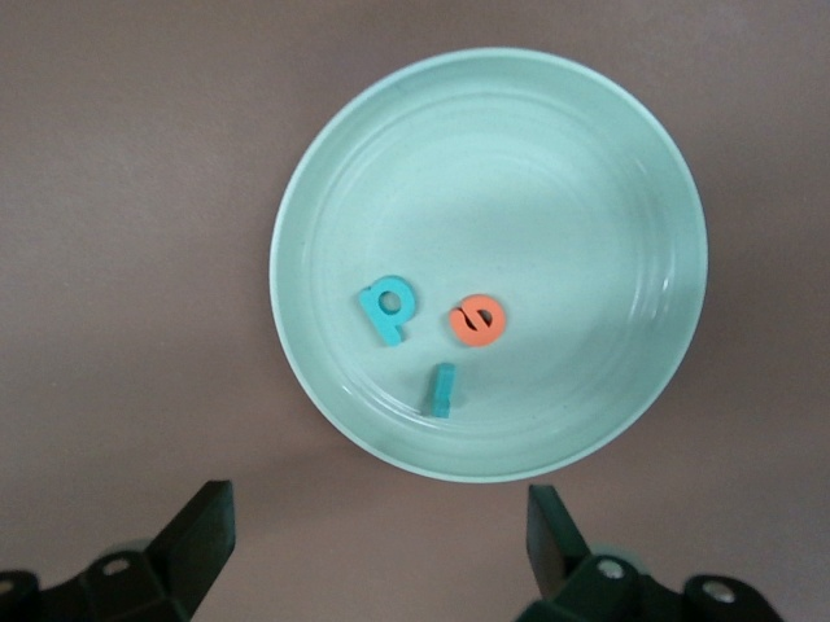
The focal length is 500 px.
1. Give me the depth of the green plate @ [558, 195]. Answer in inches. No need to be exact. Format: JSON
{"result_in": 9}
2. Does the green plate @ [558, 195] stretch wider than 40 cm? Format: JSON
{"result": false}
